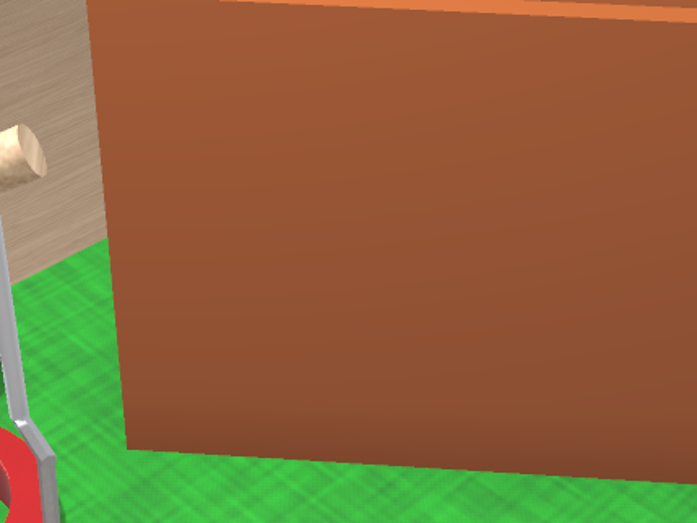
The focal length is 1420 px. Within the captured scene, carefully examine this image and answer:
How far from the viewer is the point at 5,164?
215 millimetres

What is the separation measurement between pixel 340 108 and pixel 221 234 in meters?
0.074

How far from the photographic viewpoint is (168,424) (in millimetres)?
614

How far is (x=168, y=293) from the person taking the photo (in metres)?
0.570

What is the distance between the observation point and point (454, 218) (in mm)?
541

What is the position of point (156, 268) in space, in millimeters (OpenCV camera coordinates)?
(-76, 3, 563)

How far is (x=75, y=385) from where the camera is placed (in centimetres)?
65.7

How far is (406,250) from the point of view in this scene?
0.551m

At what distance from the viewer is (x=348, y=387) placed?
1.952 ft

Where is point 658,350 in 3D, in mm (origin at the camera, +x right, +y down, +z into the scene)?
(125, 36, 574)

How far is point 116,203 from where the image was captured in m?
0.545
